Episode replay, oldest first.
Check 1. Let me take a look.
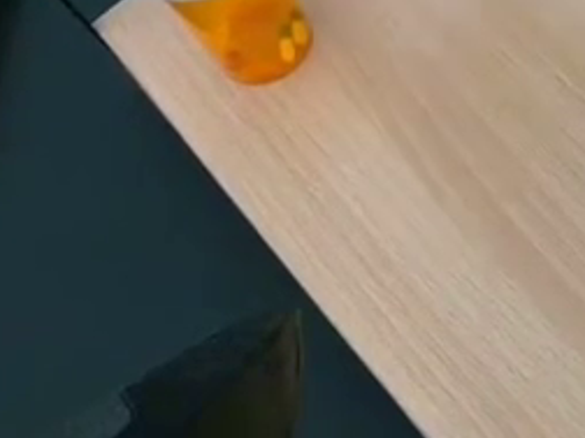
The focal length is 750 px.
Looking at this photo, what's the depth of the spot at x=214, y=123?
11.4 inches
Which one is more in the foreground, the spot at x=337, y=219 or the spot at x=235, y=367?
the spot at x=235, y=367
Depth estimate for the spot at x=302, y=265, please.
10.2 inches
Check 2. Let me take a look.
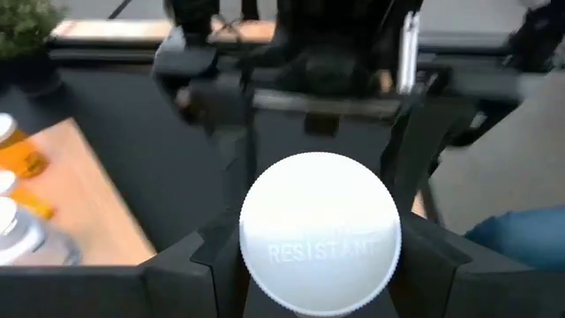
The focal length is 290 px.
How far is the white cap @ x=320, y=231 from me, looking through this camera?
2.9 inches
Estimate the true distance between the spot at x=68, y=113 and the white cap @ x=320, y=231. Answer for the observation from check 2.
22.6 inches
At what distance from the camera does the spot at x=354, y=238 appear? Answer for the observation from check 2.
2.9 inches
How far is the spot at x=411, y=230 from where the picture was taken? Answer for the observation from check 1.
9.9 inches
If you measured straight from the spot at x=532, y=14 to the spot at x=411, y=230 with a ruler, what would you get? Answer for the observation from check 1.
3.6 inches
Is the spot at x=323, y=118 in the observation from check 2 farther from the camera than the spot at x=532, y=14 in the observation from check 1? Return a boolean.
false
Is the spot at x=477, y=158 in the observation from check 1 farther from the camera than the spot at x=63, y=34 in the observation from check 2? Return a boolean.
false
